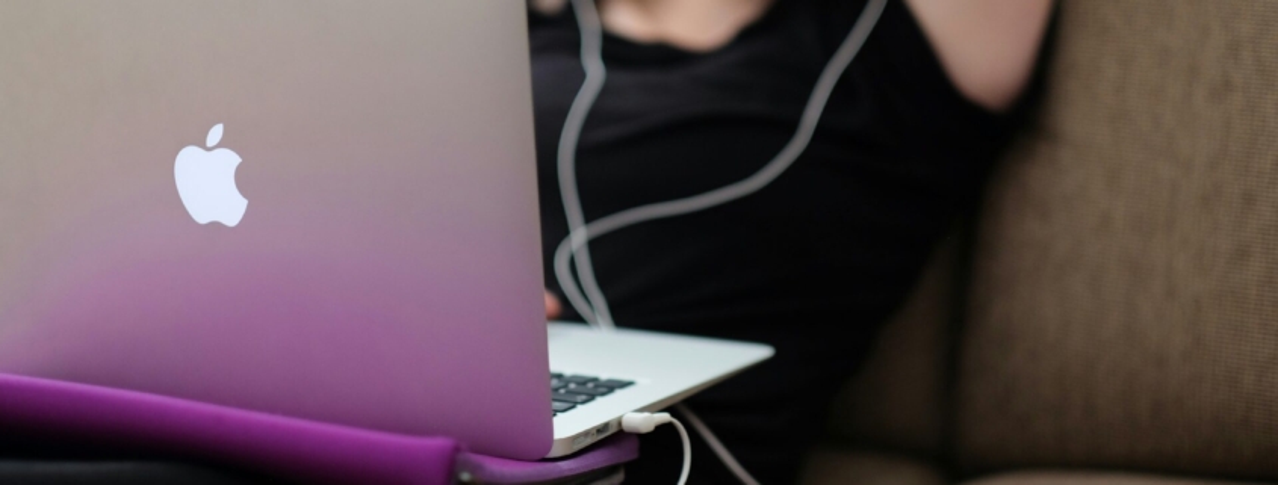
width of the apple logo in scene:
38 millimetres
